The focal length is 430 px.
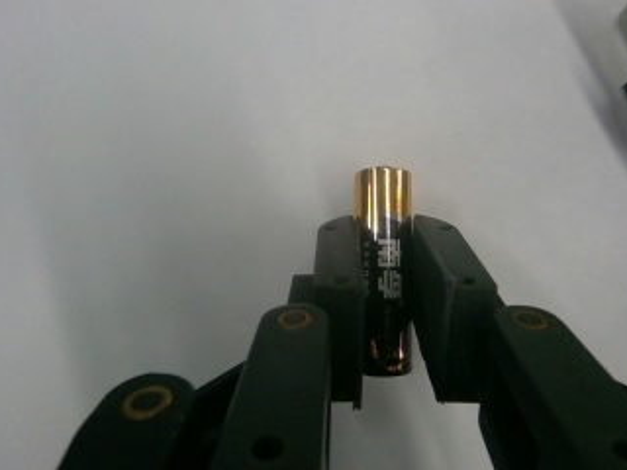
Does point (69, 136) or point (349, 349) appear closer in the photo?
point (349, 349)

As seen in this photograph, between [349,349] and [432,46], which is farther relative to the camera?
[432,46]

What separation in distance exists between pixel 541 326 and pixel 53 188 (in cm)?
14.6

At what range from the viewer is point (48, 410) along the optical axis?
13.1 cm

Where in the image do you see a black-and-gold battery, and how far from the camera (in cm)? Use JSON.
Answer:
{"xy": [381, 265], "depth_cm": 8.8}

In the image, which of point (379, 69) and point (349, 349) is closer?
point (349, 349)

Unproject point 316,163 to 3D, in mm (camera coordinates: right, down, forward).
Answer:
(1, -23, 136)

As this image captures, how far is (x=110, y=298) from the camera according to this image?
135 mm

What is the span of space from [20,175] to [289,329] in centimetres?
12.6

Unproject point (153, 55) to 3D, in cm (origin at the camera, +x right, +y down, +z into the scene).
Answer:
(-5.4, -6.1, 14.8)

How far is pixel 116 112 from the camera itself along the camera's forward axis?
0.479ft

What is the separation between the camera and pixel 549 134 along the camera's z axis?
0.129m

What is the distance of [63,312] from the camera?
136 mm

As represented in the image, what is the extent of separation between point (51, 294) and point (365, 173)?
0.107 meters

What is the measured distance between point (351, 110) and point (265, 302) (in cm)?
6.7

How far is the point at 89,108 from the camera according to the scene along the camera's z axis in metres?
0.147

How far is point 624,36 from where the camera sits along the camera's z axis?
0.131 metres

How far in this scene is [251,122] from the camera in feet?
0.460
